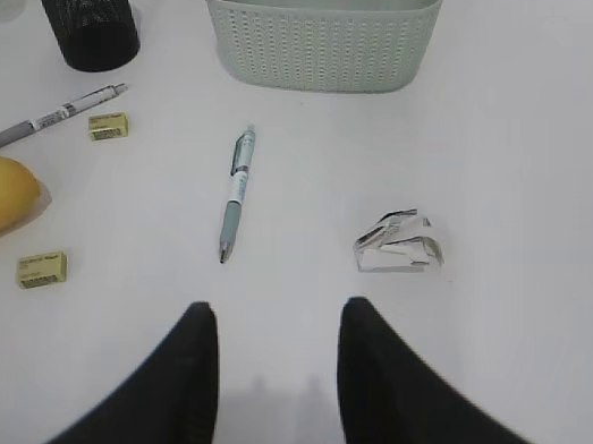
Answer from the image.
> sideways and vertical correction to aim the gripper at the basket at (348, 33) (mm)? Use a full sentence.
The horizontal and vertical correction to target the basket is 65mm right and 26mm up.
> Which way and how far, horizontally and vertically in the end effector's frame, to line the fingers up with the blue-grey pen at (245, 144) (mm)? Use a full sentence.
The alignment correction needed for the blue-grey pen at (245, 144) in the end effector's frame is 22mm left and 59mm down.
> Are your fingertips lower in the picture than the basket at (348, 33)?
Yes.
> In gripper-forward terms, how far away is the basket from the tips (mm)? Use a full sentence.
Along where the gripper points, the separation between its tips and the basket is 385mm.
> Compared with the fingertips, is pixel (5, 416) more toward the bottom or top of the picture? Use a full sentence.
Pixel (5, 416) is nearer the bottom of the picture than the fingertips.
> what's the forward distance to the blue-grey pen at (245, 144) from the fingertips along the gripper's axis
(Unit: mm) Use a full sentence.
Only counting the approach direction, the blue-grey pen at (245, 144) is forward of the fingertip plane by 356mm.
